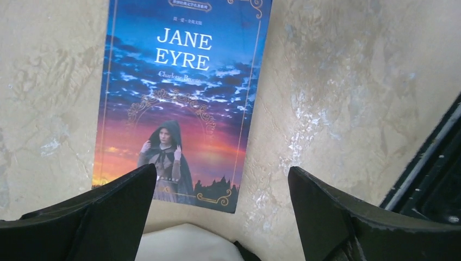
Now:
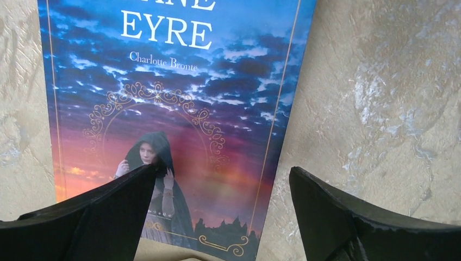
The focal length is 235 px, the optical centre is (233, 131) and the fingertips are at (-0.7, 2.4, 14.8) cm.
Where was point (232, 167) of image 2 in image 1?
[220, 141]
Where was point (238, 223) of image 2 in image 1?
[224, 180]
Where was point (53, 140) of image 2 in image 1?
[98, 128]
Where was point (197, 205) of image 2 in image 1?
[196, 170]
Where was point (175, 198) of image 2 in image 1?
[182, 166]
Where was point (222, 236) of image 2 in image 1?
[213, 191]
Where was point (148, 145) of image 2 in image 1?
[165, 130]
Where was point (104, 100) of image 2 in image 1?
[139, 100]
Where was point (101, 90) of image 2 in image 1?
[138, 94]
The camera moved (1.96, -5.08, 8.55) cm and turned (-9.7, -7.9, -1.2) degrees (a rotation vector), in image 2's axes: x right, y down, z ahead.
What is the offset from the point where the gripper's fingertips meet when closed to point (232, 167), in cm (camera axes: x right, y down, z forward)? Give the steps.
In image 1: (220, 141)
Lens distortion: small
Corrected for the turn = (220, 141) rotated by (9.7, 7.9, 1.2) degrees = (253, 101)
Disparity in y = 101 - 167 = -66 px
Pixels from centre = 101 - 131 = -30 px
Depth = (focal length × move down - pixels from centre × move ahead) / disparity = (235 × (-5.08) - (-30) × 8.55) / (-66) = (-1193.8 - (-256.5)) / (-66) = -937.3 / (-66) = 14.2 cm
Right of the camera = (x - centre x) × depth / focal length = (232 - 233) × 14.2 / 235 = -0.1 cm
Down from the camera = (y - centre y) × depth / focal length = (167 - 131) × 14.2 / 235 = 2.2 cm
From the fingertips = (right, down, depth) - fingertips = (-0.1, 2.2, 14.2) - (-0.7, 2.4, 14.8) = (0.6, -0.2, -0.6) cm
Would the fingertips close on that exact spot? yes
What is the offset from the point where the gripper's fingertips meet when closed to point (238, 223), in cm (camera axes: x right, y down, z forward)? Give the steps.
In image 1: (224, 180)
Lens distortion: small
Corrected for the turn = (224, 180) rotated by (9.7, 7.9, 1.2) degrees = (256, 140)
Disparity in y = 140 - 223 = -83 px
Pixels from centre = 140 - 131 = 9 px
Depth = (focal length × move down - pixels from centre × move ahead) / disparity = (235 × (-5.08) - 9 × 8.55) / (-83) = (-1193.8 - 76.95) / (-83) = -1270.75 / (-83) = 15.3 cm
Right of the camera = (x - centre x) × depth / focal length = (238 - 233) × 15.3 / 235 = 0.3 cm
Down from the camera = (y - centre y) × depth / focal length = (223 - 131) × 15.3 / 235 = 6.0 cm
From the fingertips = (right, down, depth) - fingertips = (0.3, 6.0, 15.3) - (-0.7, 2.4, 14.8) = (1.0, 3.6, 0.5) cm
Would the fingertips close on that exact spot? no
